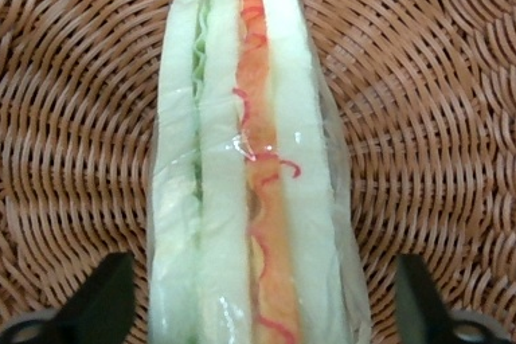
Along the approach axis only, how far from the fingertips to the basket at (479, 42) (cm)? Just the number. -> 5.7
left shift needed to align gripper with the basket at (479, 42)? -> No.
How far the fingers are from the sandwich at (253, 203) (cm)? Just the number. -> 4.0
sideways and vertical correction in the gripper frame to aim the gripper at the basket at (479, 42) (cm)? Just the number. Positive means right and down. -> [8.1, -6.8]
